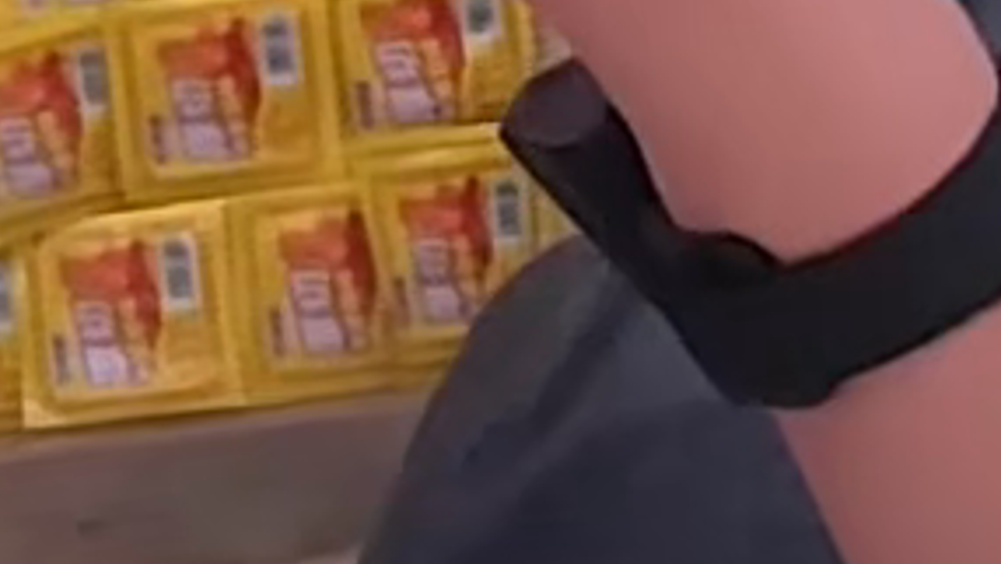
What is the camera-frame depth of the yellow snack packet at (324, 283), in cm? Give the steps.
Edges: (313, 188), (313, 399)
Real size across the line of sight ≈ 6.8 cm
Size in pixels = 399 - 188 = 211 px
Focal length ≈ 2160 px
Distance = focal length · real size / size in pixels = 2160 · 6.8 / 211 = 69.6 cm
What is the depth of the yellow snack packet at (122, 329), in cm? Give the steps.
Edges: (136, 209), (136, 422)
Real size across the line of sight ≈ 6.9 cm
Size in pixels = 422 - 209 = 213 px
Distance = focal length · real size / size in pixels = 2160 · 6.9 / 213 = 70.0 cm
